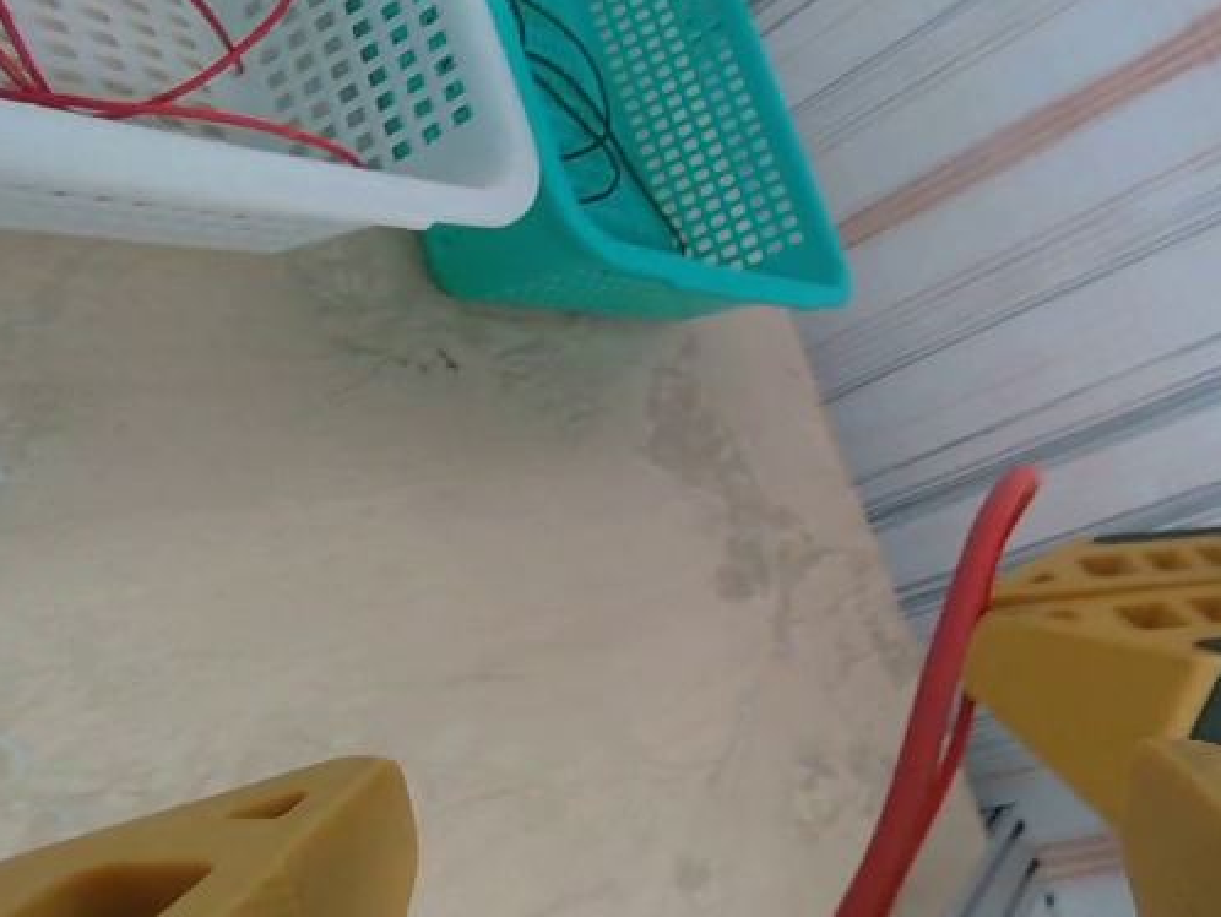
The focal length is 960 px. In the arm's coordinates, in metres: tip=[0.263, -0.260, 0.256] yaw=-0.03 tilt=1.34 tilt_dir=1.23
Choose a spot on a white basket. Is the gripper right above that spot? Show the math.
White basket: at (386, 64)
Going straight down, the gripper lands: left of the picture
Offset right in the picture ≈ -0.021 m, ignoring height (the point only appears right of the landing spot because of the viewpoint)
Offset up in the picture ≈ 0.305 m
Picture right, in the arm's axes = (cos(yaw), sin(yaw)) = (cos(-0.03), sin(-0.03)) = (1.000, -0.030)
Picture up, in the arm's axes = (-sin(yaw), cos(yaw)) = (0.030, 1.000)
Move = offset right × picture right + offset up × picture up = -0.021 × (1.000, -0.030) + 0.305 × (0.030, 1.000) = (-0.012, 0.306) m
Target = tip + move = (0.263, -0.260) + (-0.012, 0.306) = (0.251, 0.046) m
Length of the move = √((-0.012)² + 0.306²) = 0.306 m
Lined up (within 0.02 m)? 0.306 ≥ 0.02, so no
